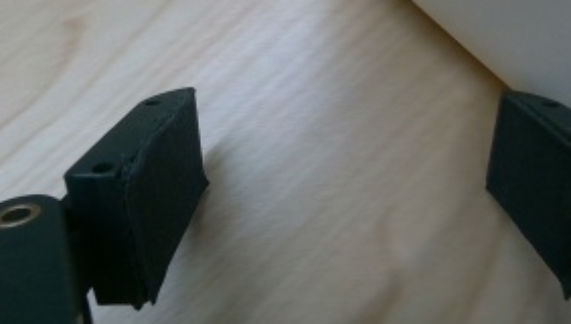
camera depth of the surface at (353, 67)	11.5 centimeters
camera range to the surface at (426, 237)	10.0 centimeters
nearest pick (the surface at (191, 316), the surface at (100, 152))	the surface at (100, 152)
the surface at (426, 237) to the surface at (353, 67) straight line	4.7 centimeters
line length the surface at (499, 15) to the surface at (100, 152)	8.5 centimeters
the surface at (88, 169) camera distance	6.6 centimeters
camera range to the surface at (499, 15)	9.2 centimeters
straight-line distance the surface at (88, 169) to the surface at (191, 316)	4.5 centimeters
